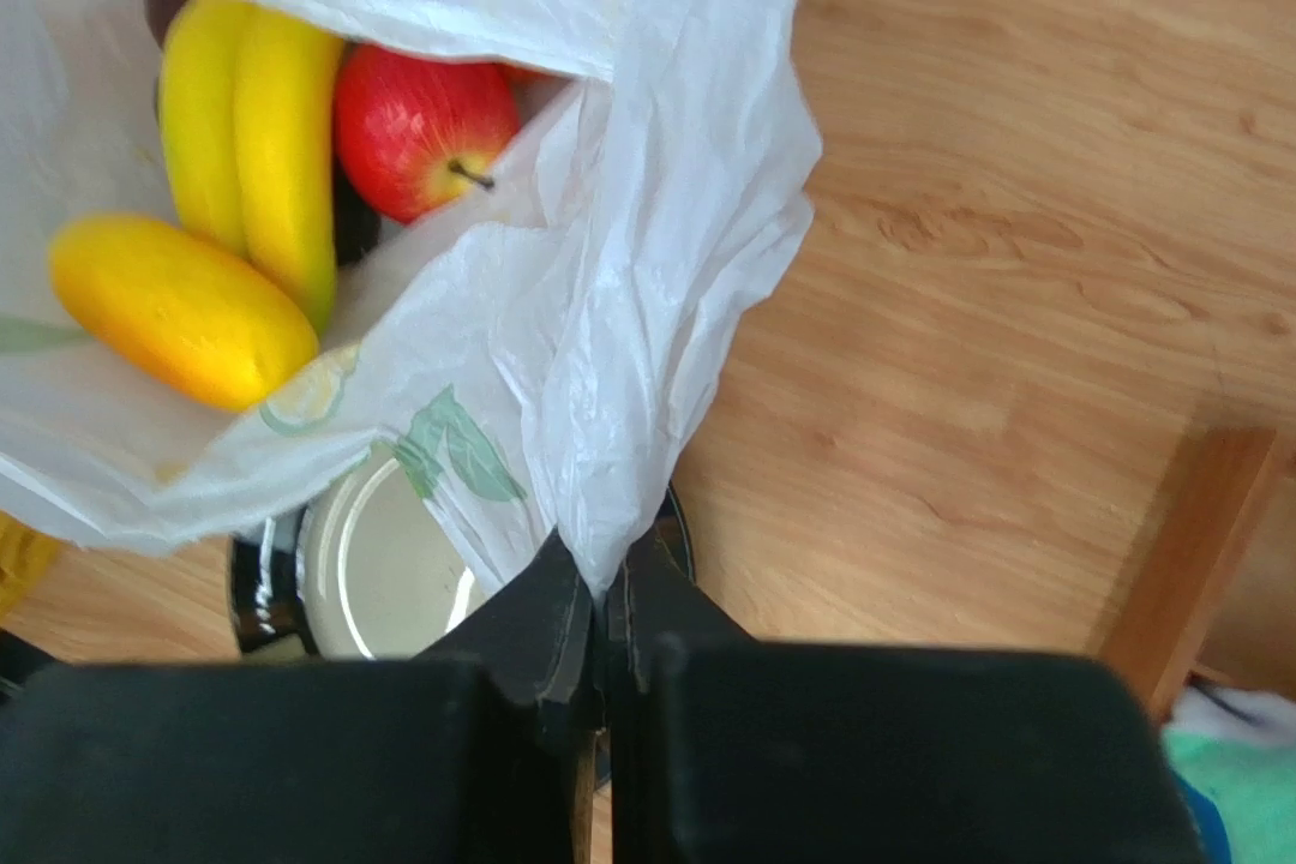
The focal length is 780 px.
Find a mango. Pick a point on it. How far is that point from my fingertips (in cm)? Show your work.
Where the fingertips would meet: at (598, 518), depth ≈ 14.9 cm
Mango: at (178, 310), depth ≈ 27.7 cm
Forward = object depth − fingertip depth = 27.7 − 14.9 = 12.8 cm
Right of the fingertips ≈ -15.2 cm
Down from the fingertips ≈ -6.0 cm
Total distance = √(forward² + right² + down²) = √(12.8² + (-15.2)² + (-6.0)²) = 20.8 cm
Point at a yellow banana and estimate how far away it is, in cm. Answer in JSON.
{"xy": [259, 127], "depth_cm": 28.8}
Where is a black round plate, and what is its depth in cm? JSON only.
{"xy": [256, 594], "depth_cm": 37.0}
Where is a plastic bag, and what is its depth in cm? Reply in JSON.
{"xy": [637, 306], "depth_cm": 12.1}
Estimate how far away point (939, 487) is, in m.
0.334
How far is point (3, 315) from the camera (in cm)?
28.2
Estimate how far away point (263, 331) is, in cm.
28.2
